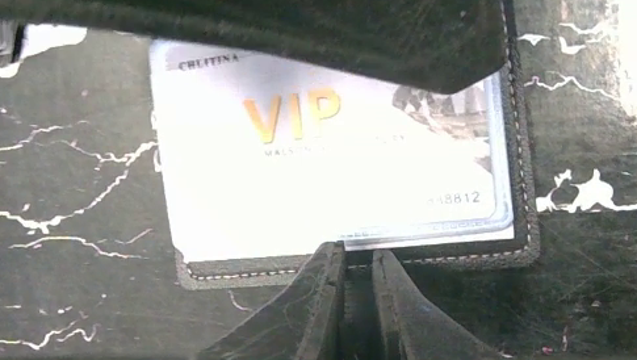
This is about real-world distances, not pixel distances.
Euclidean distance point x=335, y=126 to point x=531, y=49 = 0.054 m
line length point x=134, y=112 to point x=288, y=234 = 0.065 m
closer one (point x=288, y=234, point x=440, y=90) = Point x=440, y=90
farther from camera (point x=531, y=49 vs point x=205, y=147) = Point x=205, y=147
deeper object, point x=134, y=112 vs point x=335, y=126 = Point x=134, y=112
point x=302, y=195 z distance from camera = 0.155 m
